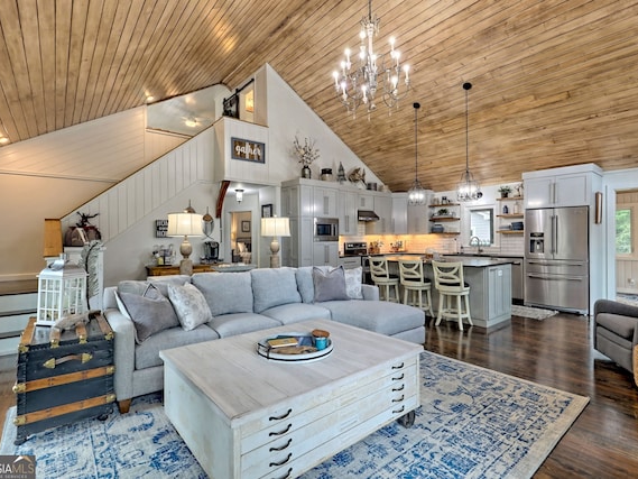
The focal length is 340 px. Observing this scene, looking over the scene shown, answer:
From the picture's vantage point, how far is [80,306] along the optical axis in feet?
9.53

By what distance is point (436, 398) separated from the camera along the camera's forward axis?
2.76m

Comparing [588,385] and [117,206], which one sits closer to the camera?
[588,385]

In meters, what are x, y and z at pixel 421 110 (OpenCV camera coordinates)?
(1.88, -2.37, 6.14)

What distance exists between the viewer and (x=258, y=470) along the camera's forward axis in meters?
1.61

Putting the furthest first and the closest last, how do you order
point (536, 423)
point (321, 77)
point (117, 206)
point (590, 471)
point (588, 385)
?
point (321, 77) > point (117, 206) > point (588, 385) > point (536, 423) > point (590, 471)

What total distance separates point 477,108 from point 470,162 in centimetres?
152

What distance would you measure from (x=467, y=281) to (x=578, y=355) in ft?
5.50

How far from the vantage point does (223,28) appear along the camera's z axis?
506 centimetres

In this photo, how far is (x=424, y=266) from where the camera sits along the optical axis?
18.7ft

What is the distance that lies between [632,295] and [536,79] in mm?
6446

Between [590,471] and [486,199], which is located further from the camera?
[486,199]

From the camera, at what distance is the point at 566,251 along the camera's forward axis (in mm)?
6039

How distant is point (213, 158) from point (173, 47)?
2.01 meters

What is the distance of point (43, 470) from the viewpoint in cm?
194

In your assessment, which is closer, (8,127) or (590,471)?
(590,471)

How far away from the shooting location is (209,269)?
5777mm

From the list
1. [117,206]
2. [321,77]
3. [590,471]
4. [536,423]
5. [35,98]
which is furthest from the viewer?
[321,77]

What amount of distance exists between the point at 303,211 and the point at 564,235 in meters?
4.83

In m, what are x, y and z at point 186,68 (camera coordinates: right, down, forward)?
(-2.41, -3.11, 6.15)

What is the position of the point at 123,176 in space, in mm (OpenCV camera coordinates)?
(-4018, -1294, 6964)

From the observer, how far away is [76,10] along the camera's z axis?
9.70 ft

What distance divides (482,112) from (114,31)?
17.6ft
